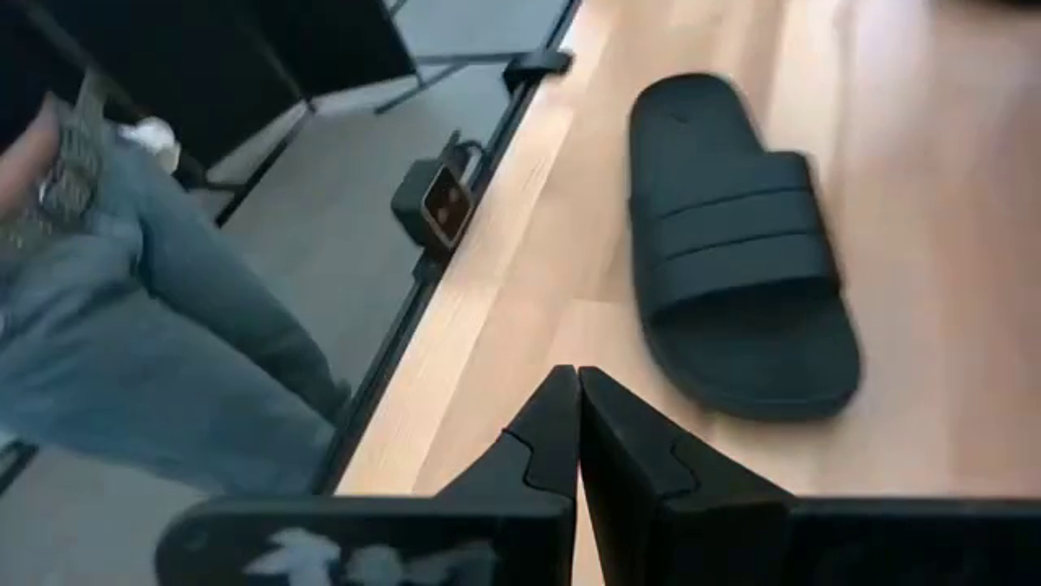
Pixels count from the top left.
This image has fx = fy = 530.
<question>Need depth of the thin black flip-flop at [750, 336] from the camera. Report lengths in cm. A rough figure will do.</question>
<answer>25 cm.</answer>
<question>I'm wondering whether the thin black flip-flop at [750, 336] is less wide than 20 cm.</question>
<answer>Yes.</answer>
